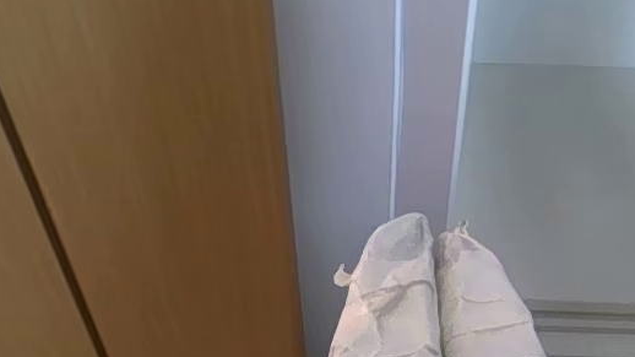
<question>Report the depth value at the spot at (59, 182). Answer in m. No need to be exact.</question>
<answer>0.51 meters.</answer>
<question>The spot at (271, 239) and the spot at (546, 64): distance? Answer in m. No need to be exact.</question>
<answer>0.84 meters.</answer>
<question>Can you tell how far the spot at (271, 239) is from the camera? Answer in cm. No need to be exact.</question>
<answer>54 centimeters.</answer>
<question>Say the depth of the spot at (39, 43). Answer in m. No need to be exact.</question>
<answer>0.45 meters.</answer>
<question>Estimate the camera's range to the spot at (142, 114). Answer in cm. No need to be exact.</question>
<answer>48 centimeters.</answer>
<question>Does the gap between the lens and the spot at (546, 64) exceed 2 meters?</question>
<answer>No.</answer>
